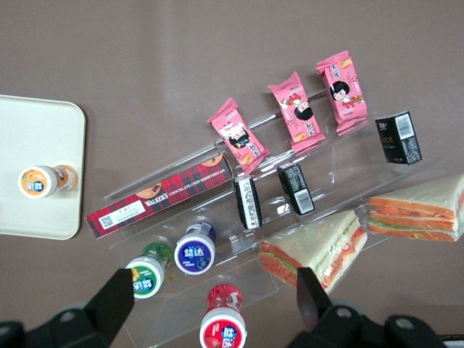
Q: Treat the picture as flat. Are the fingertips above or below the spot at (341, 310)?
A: Above
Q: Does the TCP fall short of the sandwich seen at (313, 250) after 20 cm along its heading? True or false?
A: False
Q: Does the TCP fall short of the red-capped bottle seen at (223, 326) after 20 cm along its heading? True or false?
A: False
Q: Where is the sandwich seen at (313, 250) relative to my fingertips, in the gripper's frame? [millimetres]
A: 99 mm to the right; 55 mm down; 160 mm forward
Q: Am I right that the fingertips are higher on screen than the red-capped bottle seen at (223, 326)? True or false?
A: True
